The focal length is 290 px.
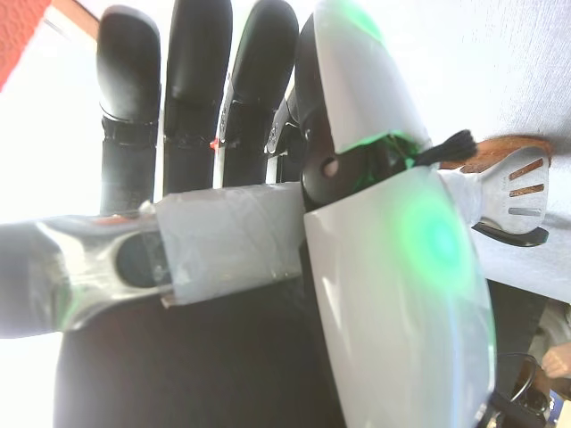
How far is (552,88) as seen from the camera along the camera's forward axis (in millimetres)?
122

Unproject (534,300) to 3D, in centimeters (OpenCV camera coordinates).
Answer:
(86.8, 25.0, 94.9)

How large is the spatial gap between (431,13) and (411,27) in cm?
1.1

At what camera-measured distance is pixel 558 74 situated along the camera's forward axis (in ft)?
0.373

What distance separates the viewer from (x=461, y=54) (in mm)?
126

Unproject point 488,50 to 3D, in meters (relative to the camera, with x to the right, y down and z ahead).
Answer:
(0.088, -0.079, 0.118)

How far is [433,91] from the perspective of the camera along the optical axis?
0.155m

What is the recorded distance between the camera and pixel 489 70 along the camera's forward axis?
128 millimetres

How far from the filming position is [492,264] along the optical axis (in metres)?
0.478

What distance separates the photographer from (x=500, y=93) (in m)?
0.137

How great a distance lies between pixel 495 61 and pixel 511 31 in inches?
0.65

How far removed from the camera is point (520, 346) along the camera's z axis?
3.055 feet

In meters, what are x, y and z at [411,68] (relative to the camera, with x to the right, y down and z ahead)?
(0.066, -0.085, 0.146)

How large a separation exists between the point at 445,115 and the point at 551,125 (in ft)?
0.177

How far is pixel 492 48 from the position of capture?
0.116 meters
